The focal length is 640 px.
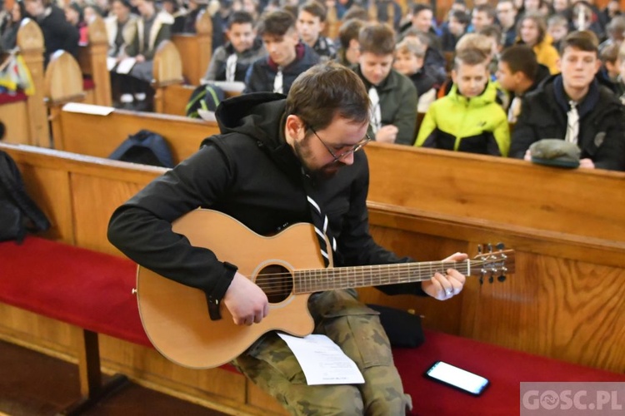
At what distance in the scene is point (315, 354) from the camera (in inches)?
67.2

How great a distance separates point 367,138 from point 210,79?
406cm

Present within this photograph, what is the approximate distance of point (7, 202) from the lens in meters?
2.65

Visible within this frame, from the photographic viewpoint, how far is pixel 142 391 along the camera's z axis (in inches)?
98.5

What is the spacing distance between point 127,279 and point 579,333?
62.0 inches

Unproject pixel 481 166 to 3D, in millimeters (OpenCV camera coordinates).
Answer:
(727, -178, 2758)

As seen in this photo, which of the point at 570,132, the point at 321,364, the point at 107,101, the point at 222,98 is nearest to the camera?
the point at 321,364

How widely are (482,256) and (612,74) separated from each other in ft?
12.0

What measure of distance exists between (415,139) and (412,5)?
4847 millimetres

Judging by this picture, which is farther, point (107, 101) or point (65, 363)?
point (107, 101)

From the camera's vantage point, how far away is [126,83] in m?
7.21

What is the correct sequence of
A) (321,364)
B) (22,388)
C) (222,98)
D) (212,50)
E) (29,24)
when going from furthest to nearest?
(212,50), (29,24), (222,98), (22,388), (321,364)

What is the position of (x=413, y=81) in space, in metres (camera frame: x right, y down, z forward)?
(0.75, -0.94, 4.73)

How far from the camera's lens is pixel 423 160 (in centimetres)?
287

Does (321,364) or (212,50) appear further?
(212,50)

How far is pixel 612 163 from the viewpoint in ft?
10.1

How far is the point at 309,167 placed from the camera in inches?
70.6

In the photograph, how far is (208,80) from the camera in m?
5.51

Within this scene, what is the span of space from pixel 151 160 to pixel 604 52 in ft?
11.9

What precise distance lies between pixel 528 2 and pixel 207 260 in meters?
7.41

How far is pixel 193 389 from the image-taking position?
2455 mm

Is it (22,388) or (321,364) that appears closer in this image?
(321,364)

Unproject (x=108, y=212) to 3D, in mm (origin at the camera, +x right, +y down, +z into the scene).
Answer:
(-826, 19, 2594)
